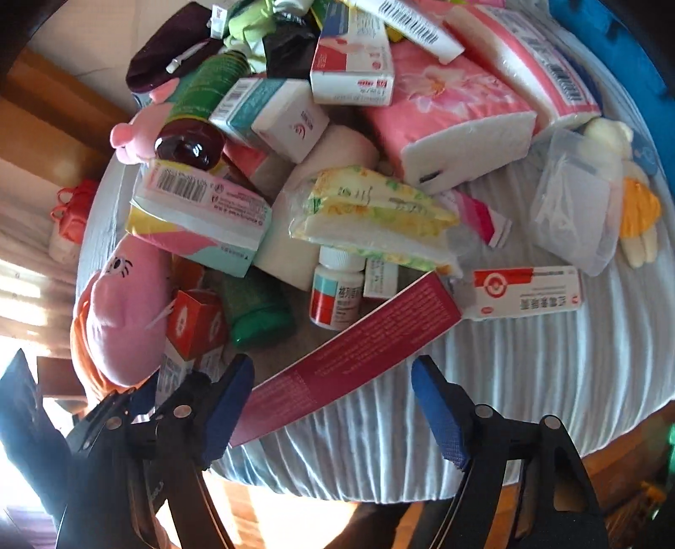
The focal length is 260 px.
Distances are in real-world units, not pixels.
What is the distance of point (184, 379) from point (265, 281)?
8.3cm

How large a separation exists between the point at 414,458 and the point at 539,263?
0.443ft

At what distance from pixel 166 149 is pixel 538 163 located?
0.248 meters

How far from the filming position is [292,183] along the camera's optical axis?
0.133 meters

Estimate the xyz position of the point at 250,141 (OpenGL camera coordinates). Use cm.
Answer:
(-4.6, 8.2, -12.5)

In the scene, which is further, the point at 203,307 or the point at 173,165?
the point at 203,307

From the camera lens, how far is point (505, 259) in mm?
126

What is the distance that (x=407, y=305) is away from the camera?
103 millimetres

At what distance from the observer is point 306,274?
0.137m

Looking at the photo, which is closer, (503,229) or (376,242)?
(376,242)

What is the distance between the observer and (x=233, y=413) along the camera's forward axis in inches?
3.48

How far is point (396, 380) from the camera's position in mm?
136

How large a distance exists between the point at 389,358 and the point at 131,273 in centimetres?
15.2

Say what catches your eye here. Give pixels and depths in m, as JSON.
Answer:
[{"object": "pig plush", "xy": [122, 308], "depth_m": 0.117}, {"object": "striped cloth", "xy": [527, 380], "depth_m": 0.109}, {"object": "long dark-red box", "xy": [359, 338], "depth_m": 0.108}, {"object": "red-and-white box", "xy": [527, 292], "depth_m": 0.106}, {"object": "white pill bottle", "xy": [338, 292], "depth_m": 0.129}]

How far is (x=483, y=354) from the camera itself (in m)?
0.122

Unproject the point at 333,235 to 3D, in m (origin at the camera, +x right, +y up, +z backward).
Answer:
(0.000, 0.020, -0.099)

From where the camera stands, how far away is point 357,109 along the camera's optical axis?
4.91 inches
